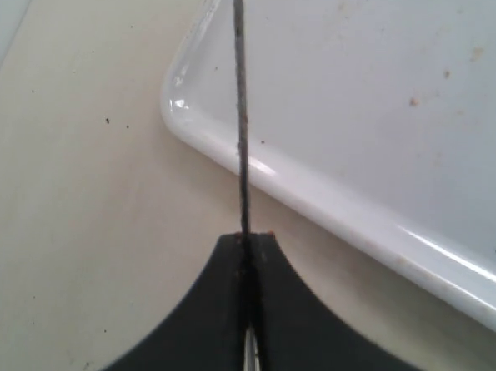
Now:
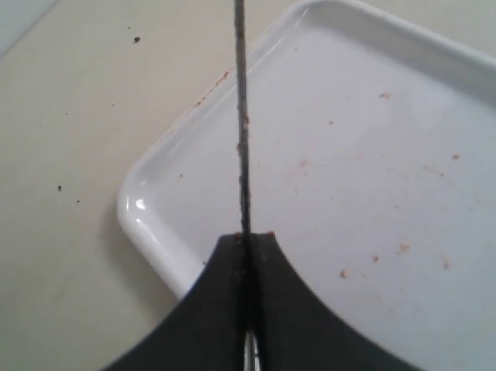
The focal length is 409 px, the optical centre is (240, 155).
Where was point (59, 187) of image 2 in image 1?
[107, 120]
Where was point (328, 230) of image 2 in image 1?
[386, 65]
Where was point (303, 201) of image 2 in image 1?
[350, 46]
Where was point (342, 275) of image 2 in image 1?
[411, 105]
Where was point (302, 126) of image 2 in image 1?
out of view
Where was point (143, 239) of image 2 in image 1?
[195, 136]
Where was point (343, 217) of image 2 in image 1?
[399, 46]
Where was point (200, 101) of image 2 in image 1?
out of view
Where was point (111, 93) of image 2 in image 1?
[126, 14]
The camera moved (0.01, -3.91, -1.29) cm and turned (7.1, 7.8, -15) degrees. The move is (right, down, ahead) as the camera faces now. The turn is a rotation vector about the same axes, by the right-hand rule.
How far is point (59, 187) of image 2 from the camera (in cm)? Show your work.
Same point in image 1: (107, 120)
Lens distortion: small
With the camera's turn undone = (107, 120) rotated by (-7.1, -7.8, 15) degrees = (52, 128)
Disparity in y = 128 - 187 = -59 px
Pixels from centre = 128 - 155 = -27 px
Depth = (focal length × move down - pixels from centre × move ahead) / disparity = (409 × (-3.91) - (-27) × (-1.29)) / (-59) = (-1599.19 - 34.83) / (-59) = -1634.02 / (-59) = 27.7 cm
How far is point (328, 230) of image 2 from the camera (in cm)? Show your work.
Same point in image 1: (386, 65)
Lens distortion: small
With the camera's turn undone = (386, 65) rotated by (-7.1, -7.8, 15) degrees = (335, 150)
Disparity in y = 150 - 230 = -80 px
Pixels from centre = 150 - 155 = -5 px
Depth = (focal length × move down - pixels from centre × move ahead) / disparity = (409 × (-3.91) - (-5) × (-1.29)) / (-80) = (-1599.19 - 6.45) / (-80) = -1605.64 / (-80) = 20.1 cm
